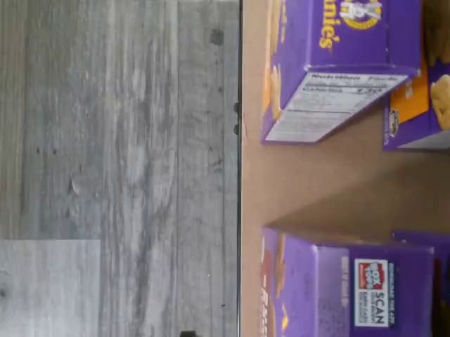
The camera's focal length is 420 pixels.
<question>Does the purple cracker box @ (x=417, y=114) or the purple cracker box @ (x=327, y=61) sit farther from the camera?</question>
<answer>the purple cracker box @ (x=417, y=114)</answer>
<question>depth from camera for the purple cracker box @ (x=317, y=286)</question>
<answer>6.4 in</answer>
